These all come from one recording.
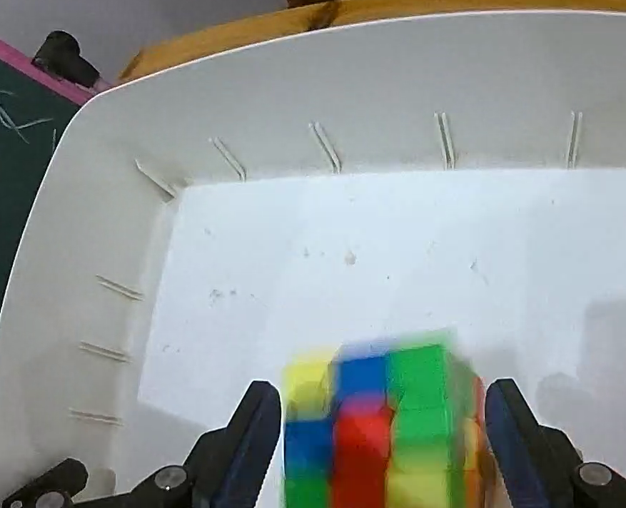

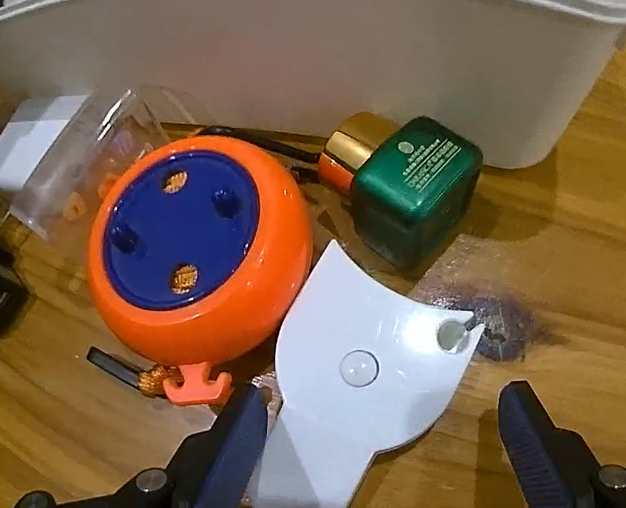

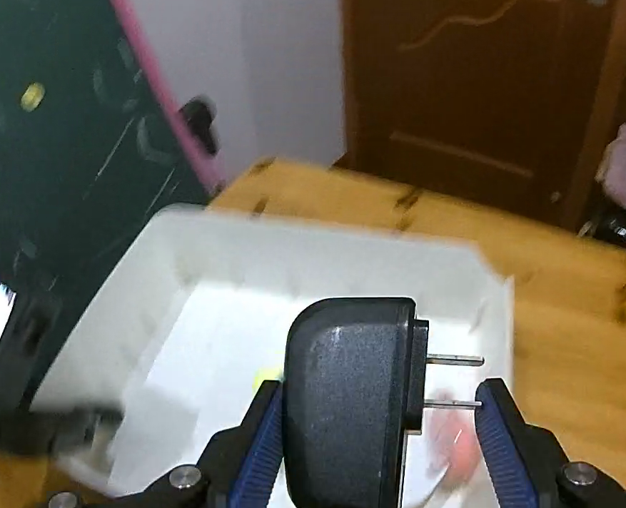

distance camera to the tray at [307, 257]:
37.8 centimetres.
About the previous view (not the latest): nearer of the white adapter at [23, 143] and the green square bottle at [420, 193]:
The green square bottle.
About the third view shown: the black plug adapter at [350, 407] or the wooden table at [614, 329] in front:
The black plug adapter.
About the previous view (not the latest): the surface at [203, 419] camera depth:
13.8 centimetres.
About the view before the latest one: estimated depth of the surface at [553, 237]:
14.5 centimetres.
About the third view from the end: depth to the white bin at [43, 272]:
19.7 centimetres.
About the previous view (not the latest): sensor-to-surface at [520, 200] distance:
15.3 centimetres.
